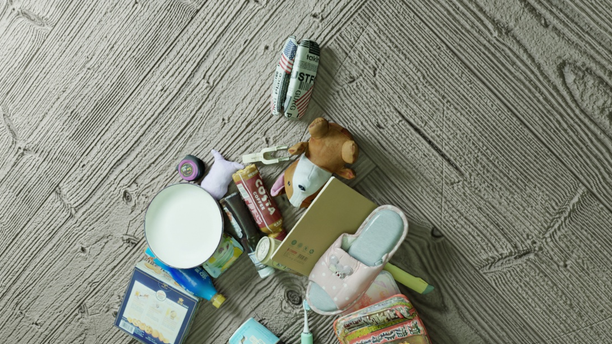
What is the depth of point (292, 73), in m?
1.013
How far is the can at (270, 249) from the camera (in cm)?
109.2
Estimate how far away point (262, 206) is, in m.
1.080
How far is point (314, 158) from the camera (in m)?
0.974
